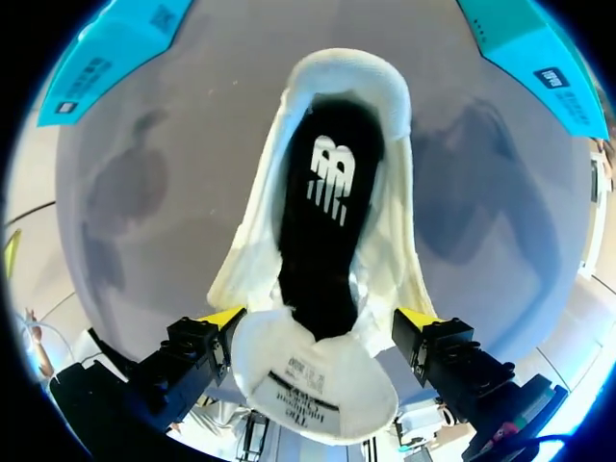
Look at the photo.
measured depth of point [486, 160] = 16.1 centimeters
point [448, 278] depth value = 20.4 centimeters
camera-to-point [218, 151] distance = 16.3 centimeters
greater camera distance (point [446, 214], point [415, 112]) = point [446, 214]
